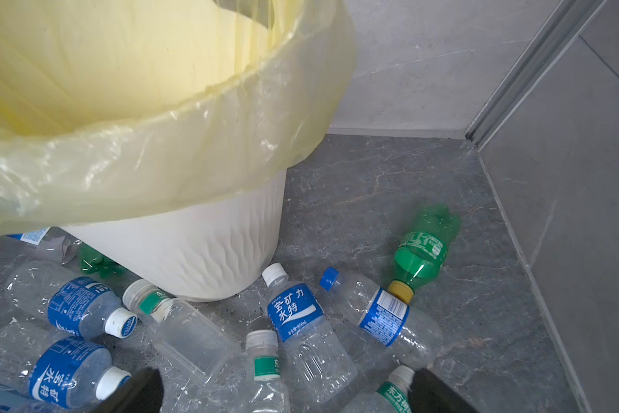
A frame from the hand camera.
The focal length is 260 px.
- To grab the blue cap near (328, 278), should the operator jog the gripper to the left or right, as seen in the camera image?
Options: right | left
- right
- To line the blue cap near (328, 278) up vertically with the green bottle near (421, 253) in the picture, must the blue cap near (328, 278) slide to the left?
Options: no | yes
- no
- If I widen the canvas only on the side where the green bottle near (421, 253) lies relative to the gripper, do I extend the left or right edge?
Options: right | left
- right
